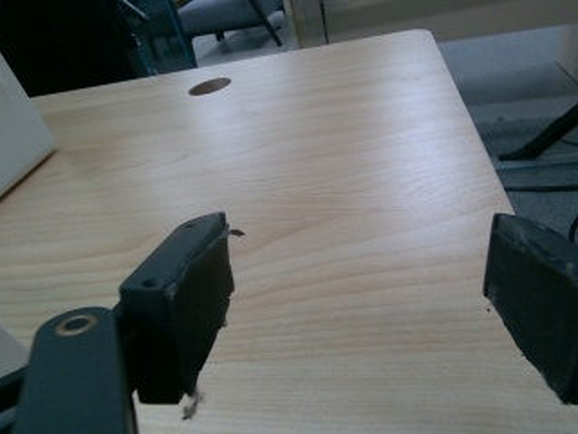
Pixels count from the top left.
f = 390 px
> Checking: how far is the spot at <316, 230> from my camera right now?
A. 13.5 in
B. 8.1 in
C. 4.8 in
B
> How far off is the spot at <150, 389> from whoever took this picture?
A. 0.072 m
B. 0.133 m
A
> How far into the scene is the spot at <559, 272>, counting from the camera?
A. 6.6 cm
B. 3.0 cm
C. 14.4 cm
A
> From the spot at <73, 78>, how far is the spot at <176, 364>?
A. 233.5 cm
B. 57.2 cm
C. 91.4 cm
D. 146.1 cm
D
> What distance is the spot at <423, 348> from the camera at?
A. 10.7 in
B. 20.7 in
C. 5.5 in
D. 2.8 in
C
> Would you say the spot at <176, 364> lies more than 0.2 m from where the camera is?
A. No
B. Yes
A
